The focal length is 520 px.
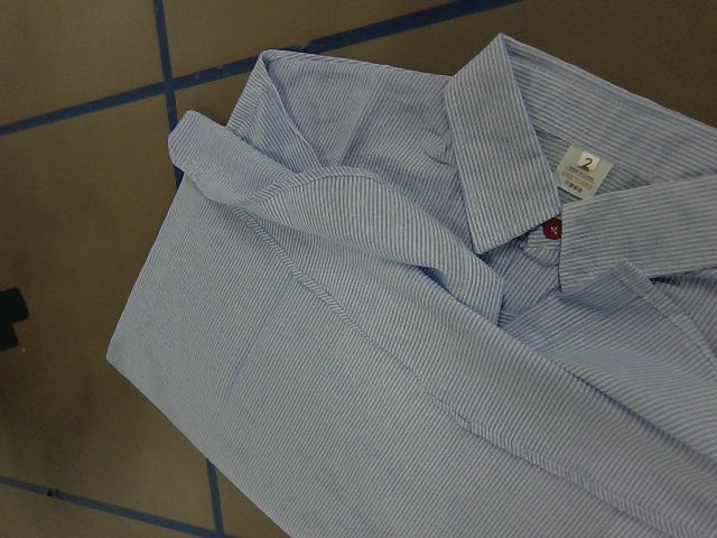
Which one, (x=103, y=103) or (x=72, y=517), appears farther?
(x=72, y=517)

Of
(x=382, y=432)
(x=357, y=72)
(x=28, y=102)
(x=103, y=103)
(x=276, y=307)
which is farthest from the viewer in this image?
(x=28, y=102)

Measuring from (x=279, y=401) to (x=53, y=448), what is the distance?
318 millimetres

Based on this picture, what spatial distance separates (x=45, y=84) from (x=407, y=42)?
14.29 inches

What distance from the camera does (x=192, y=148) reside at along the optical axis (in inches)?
15.89

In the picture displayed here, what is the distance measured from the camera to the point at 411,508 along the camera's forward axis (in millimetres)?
369

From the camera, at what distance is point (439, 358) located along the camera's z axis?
346 mm

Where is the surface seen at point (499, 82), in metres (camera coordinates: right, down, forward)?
(0.083, -0.110, 0.309)

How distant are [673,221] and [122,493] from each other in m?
0.528

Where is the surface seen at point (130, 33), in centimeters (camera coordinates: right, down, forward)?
(-19.0, -19.4, 42.9)

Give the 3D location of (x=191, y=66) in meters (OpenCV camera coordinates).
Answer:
(-0.132, -0.157, 0.406)

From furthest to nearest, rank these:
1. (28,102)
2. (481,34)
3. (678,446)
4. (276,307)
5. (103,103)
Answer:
(28,102) → (103,103) → (276,307) → (481,34) → (678,446)

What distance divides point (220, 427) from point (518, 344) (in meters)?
0.258

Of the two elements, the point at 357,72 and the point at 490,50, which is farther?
the point at 357,72

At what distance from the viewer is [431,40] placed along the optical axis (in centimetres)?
32.5

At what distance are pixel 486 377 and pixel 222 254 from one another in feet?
0.725

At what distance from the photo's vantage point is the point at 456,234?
33.4 cm

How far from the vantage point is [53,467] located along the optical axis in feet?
1.834

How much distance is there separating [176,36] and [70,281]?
260 millimetres

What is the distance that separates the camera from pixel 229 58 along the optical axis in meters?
0.389

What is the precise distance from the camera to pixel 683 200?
0.912 feet

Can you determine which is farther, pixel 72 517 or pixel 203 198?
pixel 72 517

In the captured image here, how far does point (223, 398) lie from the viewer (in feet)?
1.407
